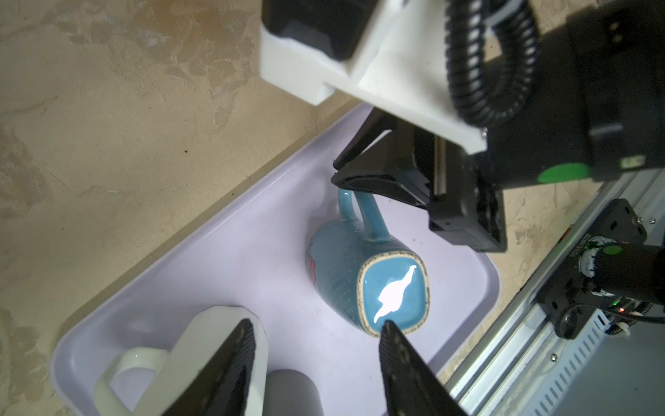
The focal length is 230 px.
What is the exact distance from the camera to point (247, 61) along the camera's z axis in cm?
23.4

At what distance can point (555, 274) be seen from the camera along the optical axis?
300 millimetres

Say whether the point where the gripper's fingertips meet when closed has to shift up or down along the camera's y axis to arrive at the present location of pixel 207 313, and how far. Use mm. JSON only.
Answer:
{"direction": "down", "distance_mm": 43}

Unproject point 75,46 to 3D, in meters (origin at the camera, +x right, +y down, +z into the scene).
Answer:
(-0.216, -0.128, 0.204)

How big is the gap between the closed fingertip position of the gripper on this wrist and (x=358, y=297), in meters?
0.043

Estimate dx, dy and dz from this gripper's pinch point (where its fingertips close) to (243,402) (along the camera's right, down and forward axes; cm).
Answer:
(-2.7, 1.6, -1.3)

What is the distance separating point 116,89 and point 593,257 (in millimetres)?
560

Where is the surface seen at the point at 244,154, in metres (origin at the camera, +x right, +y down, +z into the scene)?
(-0.076, -0.043, 0.229)

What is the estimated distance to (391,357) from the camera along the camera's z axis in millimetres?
77

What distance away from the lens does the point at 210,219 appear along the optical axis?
0.219 meters

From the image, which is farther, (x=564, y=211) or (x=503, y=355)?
(x=564, y=211)

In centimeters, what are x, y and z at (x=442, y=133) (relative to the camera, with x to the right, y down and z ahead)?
(4.1, -2.2, 7.8)

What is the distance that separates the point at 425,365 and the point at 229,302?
19.7cm

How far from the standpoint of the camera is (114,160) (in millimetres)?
207

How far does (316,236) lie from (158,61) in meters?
0.213

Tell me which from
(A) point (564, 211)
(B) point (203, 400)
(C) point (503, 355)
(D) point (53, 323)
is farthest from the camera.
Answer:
(A) point (564, 211)

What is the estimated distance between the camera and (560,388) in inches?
11.57

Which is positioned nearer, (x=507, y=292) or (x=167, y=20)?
(x=167, y=20)

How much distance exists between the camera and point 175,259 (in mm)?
212

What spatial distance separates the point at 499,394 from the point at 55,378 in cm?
44.7

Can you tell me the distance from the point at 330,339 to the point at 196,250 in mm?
154

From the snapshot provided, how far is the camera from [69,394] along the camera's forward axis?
19.3 centimetres

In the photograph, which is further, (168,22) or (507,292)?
(507,292)

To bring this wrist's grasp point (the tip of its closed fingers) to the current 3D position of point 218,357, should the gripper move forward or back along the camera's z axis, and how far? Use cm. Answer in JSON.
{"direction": "back", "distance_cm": 2.5}

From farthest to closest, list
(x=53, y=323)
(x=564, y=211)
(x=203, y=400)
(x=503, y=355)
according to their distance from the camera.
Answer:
(x=564, y=211) > (x=503, y=355) > (x=53, y=323) > (x=203, y=400)

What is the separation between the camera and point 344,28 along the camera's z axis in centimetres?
6.5

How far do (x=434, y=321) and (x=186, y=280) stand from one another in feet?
0.859
